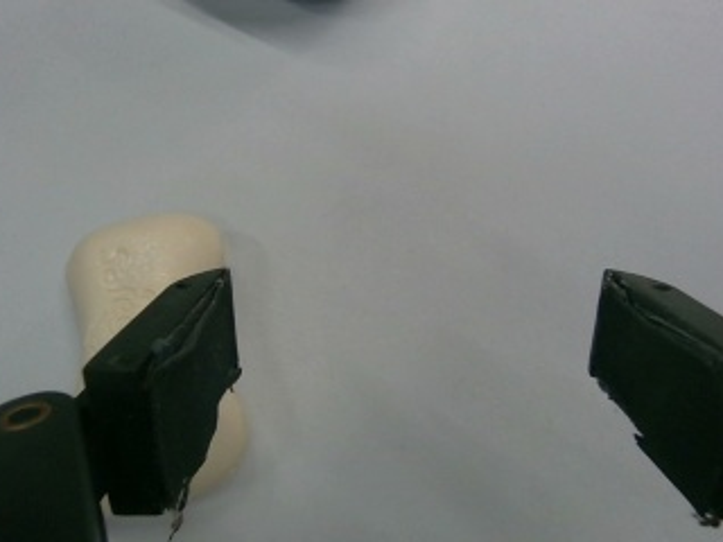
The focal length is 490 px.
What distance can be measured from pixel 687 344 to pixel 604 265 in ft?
0.423

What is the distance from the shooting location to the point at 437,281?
185mm

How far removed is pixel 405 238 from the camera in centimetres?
19.4

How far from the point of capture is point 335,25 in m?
0.253

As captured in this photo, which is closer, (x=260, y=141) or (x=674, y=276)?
(x=674, y=276)

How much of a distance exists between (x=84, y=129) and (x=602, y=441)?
24.2cm

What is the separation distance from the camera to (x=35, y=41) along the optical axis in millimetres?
245

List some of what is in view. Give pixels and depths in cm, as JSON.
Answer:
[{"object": "soap", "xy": [125, 281], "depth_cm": 14.8}]

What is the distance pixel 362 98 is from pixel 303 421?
148mm

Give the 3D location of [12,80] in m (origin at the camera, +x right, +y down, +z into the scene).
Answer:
(-0.164, -0.090, 0.233)

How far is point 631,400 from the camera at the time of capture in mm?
82

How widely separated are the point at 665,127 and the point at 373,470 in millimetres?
201

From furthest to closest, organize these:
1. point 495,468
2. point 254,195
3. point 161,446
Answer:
point 254,195 → point 495,468 → point 161,446

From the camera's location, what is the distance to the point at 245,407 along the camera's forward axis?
163 mm

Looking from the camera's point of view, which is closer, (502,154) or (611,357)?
(611,357)

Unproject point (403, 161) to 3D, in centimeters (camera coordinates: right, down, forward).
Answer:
(1.8, -4.7, 21.2)

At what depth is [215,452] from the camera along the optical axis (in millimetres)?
132

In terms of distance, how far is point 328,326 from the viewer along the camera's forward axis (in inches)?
6.95
